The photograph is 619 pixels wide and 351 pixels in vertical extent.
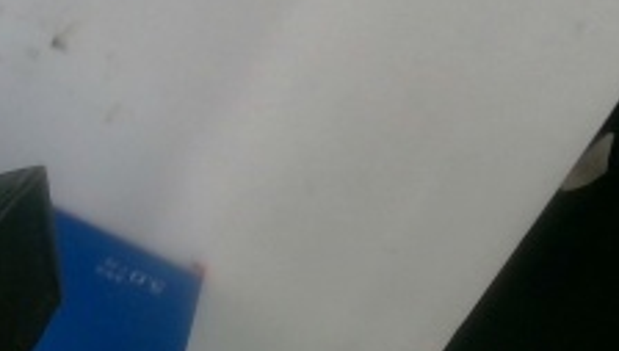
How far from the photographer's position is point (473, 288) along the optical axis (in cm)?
33.6

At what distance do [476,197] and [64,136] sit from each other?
0.698ft

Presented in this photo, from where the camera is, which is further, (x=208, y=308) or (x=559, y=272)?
(x=559, y=272)

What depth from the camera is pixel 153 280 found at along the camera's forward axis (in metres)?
0.295

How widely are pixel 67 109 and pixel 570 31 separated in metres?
0.248

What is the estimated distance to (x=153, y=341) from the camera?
0.847 feet

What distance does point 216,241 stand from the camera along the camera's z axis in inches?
12.51

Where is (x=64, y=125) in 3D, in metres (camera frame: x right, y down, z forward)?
(-0.121, -0.025, 0.292)

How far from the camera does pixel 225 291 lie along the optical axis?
32.8cm

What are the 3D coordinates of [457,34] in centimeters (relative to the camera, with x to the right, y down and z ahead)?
(7.1, -6.8, 28.8)

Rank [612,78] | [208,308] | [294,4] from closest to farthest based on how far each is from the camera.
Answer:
[294,4]
[612,78]
[208,308]

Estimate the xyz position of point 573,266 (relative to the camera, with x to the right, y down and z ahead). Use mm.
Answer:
(197, 68, 459)

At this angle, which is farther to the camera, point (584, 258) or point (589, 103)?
point (584, 258)

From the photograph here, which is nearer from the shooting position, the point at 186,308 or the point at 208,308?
the point at 186,308

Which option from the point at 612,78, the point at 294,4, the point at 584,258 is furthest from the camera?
the point at 584,258

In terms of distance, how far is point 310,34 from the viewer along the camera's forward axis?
0.284 m

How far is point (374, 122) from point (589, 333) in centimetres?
28.8

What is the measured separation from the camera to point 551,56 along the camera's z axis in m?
0.294

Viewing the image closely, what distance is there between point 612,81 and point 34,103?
28.5 centimetres

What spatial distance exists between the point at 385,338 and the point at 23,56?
0.242 m

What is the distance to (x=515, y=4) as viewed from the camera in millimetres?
284

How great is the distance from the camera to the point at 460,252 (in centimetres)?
32.8

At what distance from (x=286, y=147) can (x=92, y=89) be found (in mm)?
99
